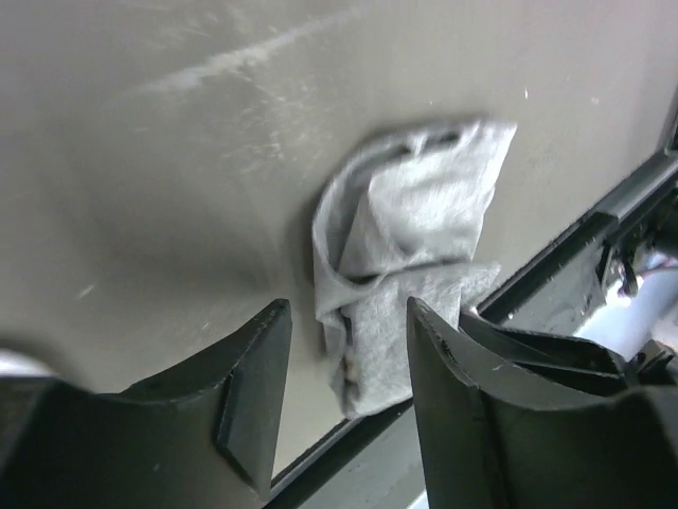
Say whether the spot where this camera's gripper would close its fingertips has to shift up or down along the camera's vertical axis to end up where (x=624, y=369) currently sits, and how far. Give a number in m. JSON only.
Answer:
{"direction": "down", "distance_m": 0.033}

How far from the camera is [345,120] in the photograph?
143 mm

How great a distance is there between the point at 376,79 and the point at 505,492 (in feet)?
0.416

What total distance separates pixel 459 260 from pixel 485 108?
70 millimetres

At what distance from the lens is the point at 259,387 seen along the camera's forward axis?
0.325 ft

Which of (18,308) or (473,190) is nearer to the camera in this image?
(18,308)

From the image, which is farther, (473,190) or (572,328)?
(572,328)

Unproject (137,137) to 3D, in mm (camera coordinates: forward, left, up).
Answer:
(105, 53, 30)

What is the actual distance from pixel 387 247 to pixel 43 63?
0.111m

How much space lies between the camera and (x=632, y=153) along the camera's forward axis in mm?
320

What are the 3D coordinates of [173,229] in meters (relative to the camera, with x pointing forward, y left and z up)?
(0.121, 0.050, 0.007)

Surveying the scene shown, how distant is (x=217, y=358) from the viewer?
91 millimetres

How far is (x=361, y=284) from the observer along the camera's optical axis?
0.519ft

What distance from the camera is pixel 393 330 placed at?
0.170m

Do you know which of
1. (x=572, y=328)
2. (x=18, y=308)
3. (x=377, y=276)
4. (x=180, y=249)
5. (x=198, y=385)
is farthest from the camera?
(x=572, y=328)

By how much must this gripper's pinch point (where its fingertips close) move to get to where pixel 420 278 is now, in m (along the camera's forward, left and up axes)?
(0.022, -0.030, 0.010)

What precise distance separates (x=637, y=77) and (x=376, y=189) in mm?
233

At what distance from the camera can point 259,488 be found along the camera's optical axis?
0.325 ft

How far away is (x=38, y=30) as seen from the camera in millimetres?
85

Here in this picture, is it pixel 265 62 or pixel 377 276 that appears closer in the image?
pixel 265 62

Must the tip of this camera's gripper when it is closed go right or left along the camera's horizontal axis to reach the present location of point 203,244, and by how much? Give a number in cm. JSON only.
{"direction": "left", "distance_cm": 4.5}

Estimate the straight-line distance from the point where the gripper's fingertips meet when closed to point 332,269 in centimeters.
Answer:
1.7

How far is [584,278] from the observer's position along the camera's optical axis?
36.2 cm

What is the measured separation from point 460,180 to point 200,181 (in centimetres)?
10.5

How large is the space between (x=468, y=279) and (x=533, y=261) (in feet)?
0.509

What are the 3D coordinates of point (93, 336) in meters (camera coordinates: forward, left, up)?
(0.120, 0.073, -0.024)

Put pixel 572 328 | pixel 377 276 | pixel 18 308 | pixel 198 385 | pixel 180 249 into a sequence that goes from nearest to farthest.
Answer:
pixel 198 385
pixel 18 308
pixel 180 249
pixel 377 276
pixel 572 328
